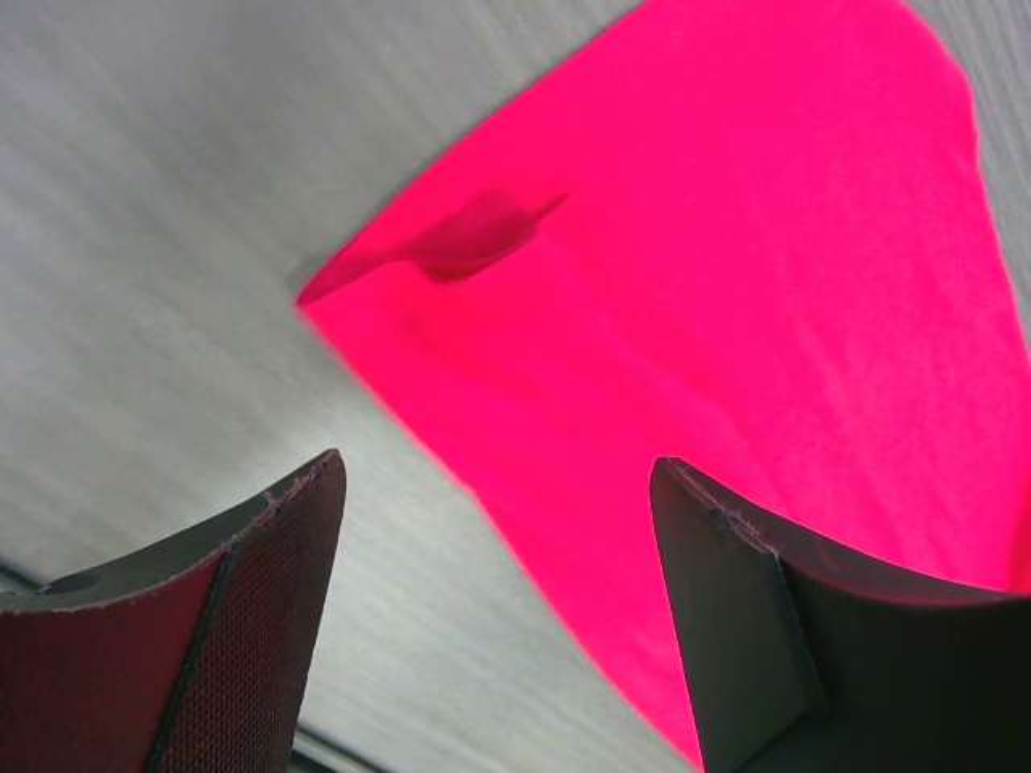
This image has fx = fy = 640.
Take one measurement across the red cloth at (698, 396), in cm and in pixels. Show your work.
Real size ≈ 29.7 cm
Edges: (516, 549), (976, 163)
Size in the image = sqrt((976 - 516)^2 + (549 - 163)^2) = 600 px
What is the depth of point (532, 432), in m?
0.281
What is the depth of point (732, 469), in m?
0.320
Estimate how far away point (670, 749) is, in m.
0.371
